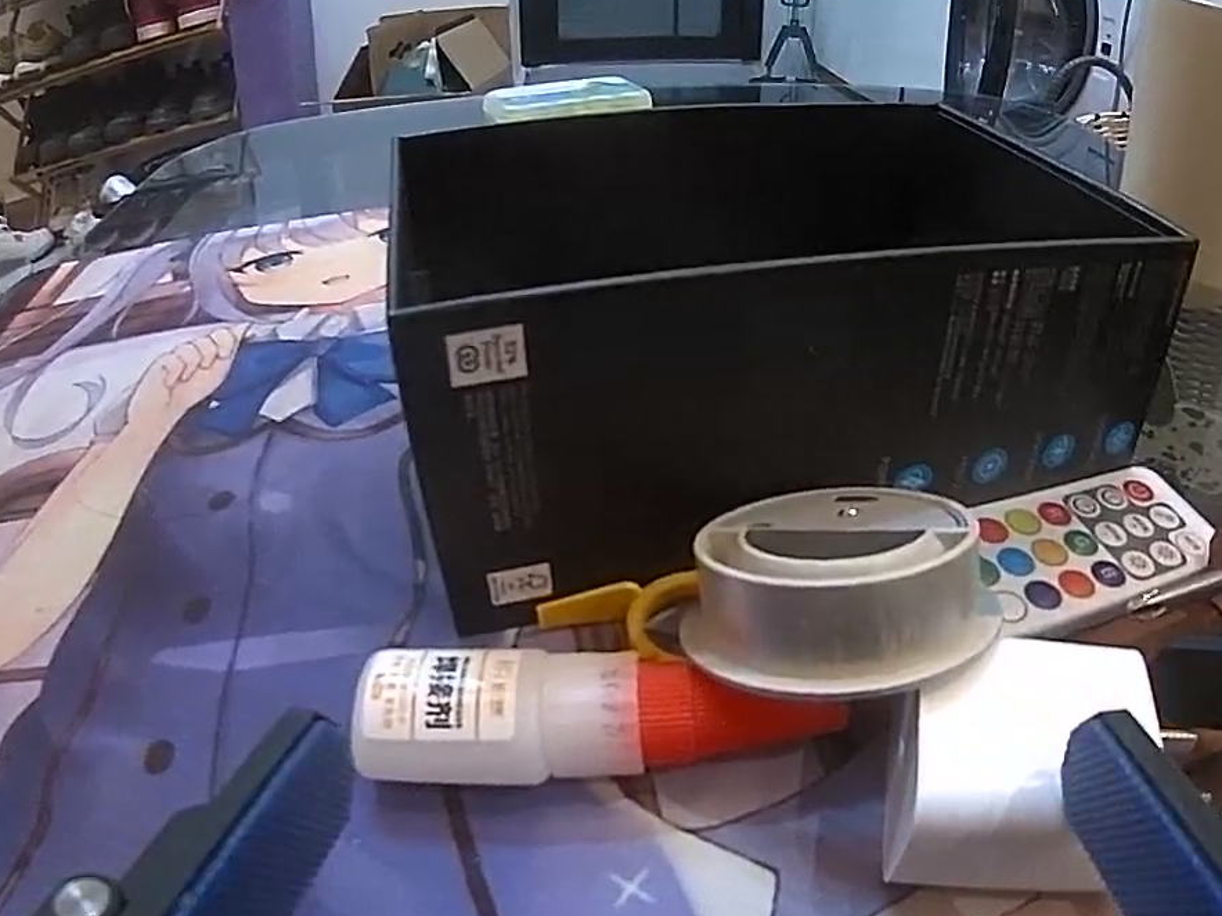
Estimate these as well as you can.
Does the glue bottle come in wider than 0.04 m? Answer in JSON.
Answer:
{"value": false}
In the wrist camera's frame, what's the left/right, up/down and forward/back translation from the glue bottle at column 435, row 713 to the black box at column 649, row 320? [m] Use signs: + is left and down and forward. Answer in JSON.
Answer:
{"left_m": -0.04, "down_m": -0.07, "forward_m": 0.01}
